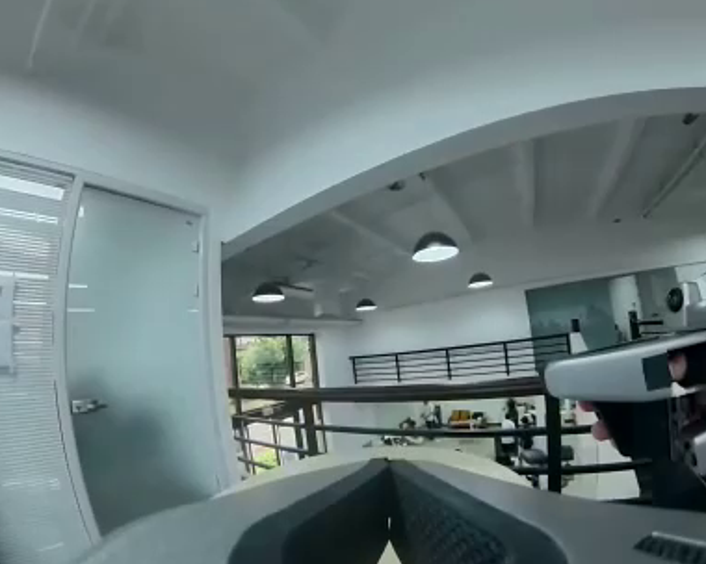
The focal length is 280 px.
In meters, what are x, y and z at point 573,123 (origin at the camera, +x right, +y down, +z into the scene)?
(1.042, -0.830, 1.069)

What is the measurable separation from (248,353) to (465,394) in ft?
19.37

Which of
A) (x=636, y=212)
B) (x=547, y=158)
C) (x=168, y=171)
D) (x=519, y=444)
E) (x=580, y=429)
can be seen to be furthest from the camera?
(x=519, y=444)

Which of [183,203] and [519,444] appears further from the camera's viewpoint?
[519,444]

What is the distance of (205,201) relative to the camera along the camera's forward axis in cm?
214.2

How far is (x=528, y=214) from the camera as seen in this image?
514.2cm

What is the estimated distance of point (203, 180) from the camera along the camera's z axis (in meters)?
2.16

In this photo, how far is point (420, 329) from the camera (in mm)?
7065

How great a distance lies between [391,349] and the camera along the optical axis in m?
7.37

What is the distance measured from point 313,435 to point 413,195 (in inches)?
149.92

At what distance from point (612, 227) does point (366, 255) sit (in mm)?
5894

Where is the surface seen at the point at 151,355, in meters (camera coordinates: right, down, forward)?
(-1.329, 0.436, 1.616)

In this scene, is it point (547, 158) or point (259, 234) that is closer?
point (259, 234)

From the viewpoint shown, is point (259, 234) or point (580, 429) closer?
point (580, 429)

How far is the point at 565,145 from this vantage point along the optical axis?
3235 mm

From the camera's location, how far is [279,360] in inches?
268.82

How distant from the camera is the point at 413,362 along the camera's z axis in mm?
7022

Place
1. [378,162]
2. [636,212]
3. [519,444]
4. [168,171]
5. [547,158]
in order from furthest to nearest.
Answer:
1. [519,444]
2. [636,212]
3. [547,158]
4. [168,171]
5. [378,162]

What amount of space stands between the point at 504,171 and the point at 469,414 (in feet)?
29.22

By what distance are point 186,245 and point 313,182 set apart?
1.07m

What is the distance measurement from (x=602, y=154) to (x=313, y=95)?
429.7cm

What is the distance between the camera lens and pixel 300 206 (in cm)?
183.8

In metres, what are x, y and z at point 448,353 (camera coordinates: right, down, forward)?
(2.411, 1.786, 6.630)
